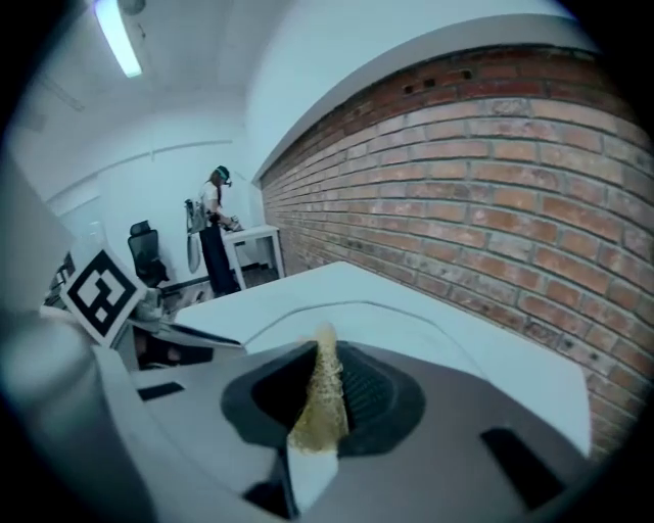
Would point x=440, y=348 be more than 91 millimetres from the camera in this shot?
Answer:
yes
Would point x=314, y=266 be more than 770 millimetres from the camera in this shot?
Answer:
yes
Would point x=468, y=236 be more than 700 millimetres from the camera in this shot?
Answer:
no
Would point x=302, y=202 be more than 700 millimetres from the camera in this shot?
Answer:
yes
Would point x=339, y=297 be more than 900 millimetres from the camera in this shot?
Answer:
no
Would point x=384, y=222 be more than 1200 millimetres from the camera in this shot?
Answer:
no
